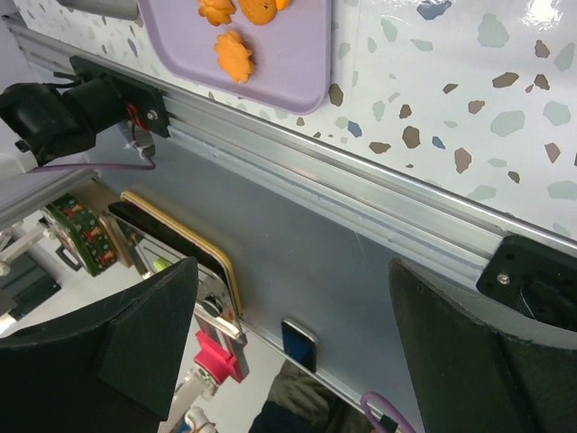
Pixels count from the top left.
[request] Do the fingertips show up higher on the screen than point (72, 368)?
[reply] yes
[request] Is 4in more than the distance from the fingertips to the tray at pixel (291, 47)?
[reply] no
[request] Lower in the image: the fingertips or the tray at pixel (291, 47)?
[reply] the fingertips
